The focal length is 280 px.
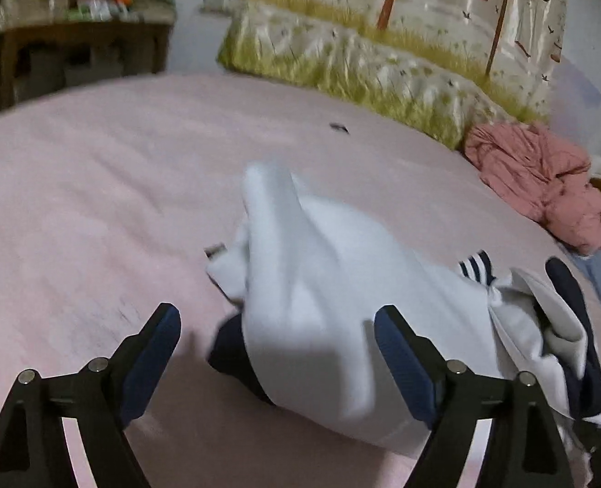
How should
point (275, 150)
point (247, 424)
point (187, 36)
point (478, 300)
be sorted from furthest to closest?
point (187, 36), point (275, 150), point (478, 300), point (247, 424)

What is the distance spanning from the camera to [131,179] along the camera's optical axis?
241 mm

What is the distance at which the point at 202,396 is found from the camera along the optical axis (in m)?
0.122

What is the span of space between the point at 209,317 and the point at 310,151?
14.17 inches

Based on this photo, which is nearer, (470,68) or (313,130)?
(313,130)

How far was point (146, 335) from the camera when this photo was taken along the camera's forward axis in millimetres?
81

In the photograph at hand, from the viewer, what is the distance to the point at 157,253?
18.4 cm

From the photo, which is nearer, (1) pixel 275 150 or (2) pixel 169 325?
(2) pixel 169 325

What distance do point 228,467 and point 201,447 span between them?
0.051 ft

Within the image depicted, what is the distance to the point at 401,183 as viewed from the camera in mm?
479

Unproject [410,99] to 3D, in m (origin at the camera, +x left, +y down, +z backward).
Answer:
(-0.495, -0.620, -1.051)

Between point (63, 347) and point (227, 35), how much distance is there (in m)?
1.293

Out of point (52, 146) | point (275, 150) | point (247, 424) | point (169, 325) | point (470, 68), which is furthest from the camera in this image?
point (470, 68)

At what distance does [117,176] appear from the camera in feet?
0.777

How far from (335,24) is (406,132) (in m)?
0.566

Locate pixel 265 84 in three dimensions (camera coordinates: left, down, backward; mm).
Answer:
(120, -592, -925)

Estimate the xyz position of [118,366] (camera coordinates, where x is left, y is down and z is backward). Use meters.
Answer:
(0.052, 0.037, -0.064)

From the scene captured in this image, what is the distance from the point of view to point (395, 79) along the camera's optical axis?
1018mm

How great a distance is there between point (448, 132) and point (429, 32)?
0.448 meters

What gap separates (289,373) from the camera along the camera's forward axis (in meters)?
0.113

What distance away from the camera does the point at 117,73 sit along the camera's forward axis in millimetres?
1105

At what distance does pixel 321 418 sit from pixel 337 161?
0.412 metres

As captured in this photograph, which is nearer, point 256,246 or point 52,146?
point 256,246
